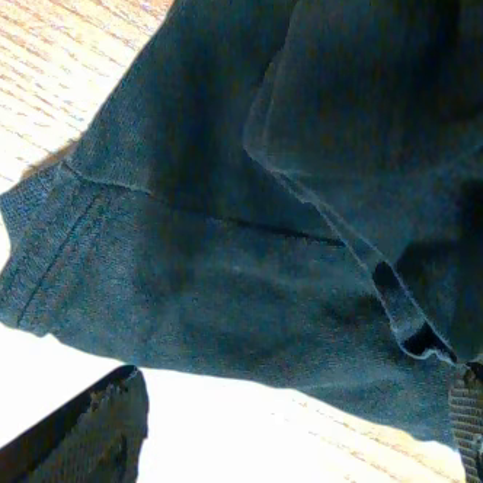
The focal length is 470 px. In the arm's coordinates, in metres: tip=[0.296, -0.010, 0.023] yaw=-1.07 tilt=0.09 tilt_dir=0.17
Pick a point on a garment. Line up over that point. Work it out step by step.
Garment: pixel (408, 175)
Going straight down, the gripper lands at: (292, 300)
Offset right in the picture ~ 0.027 m
Offset up in the picture ~ 0.037 m
Picture right, in the arm's axes = (cos(yaw), sin(yaw)) = (cos(-1.07), sin(-1.07)) = (0.480, -0.877)
Picture up, in the arm's axes = (-sin(yaw), cos(yaw)) = (0.877, 0.480)
Move = offset right * picture right + offset up * picture up = 0.027 * (0.480, -0.877) + 0.037 * (0.877, 0.480) = (0.045, -0.006) m
Goal = tip + move = (0.296, -0.010) + (0.045, -0.006) = (0.341, -0.016) m
Distance to move = sqrt(0.045**2 + (-0.006)**2) = 0.045 m
Lined up before the move (within 0.02 m)? 0.045 >= 0.02, so no
